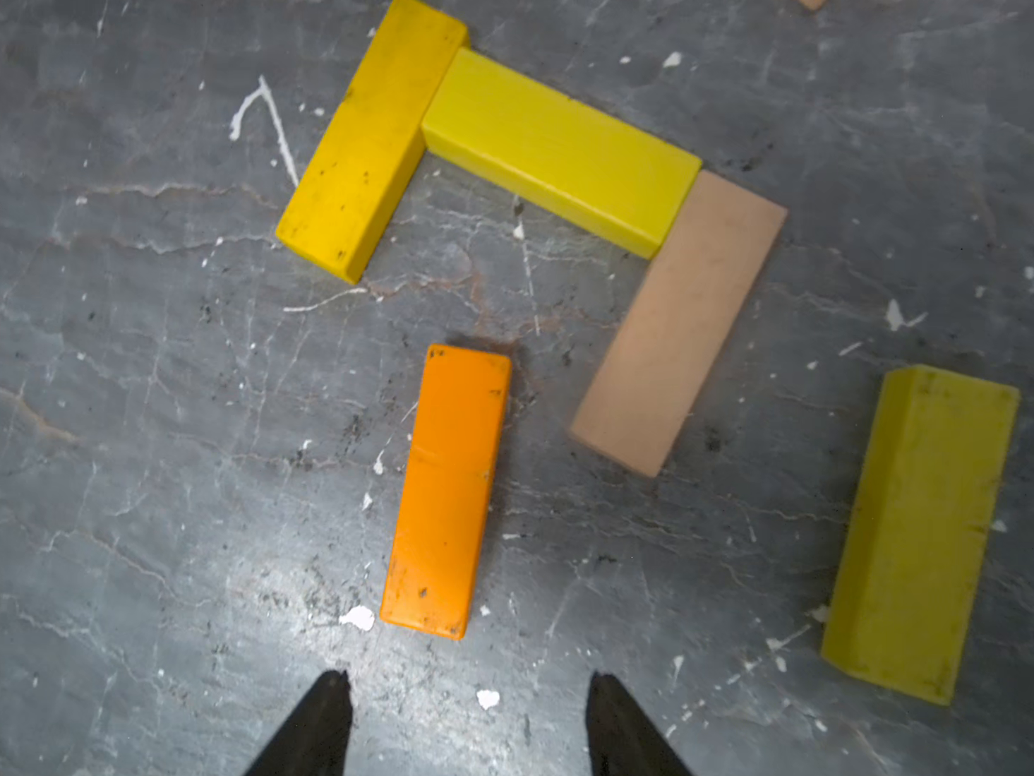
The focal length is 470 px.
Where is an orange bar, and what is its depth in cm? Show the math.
Pixel: (443, 491)
Opposite edges: (404, 484), (489, 500)
Apparent span = √((489 − 404)² + (500 − 484)²) = 86 px
Physical span ≈ 2.8 cm
Depth = focal length × physical span ÷ apparent span = 470 × 2.8 ÷ 86 = 15.3 cm
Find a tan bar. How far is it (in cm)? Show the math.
Pixel: (676, 323)
Opposite edges: (610, 458), (744, 189)
Apparent span = √((744 − 610)² + (458 − 189)²) = 301 px
Physical span ≈ 8.9 cm
Depth = focal length × physical span ÷ apparent span = 470 × 8.9 ÷ 301 = 13.9 cm
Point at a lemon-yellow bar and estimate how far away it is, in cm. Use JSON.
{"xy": [563, 151], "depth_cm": 15.5}
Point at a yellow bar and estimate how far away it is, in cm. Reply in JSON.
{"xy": [367, 139], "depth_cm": 16.2}
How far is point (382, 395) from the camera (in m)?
0.172
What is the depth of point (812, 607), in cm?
15.4
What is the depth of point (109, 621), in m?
0.179
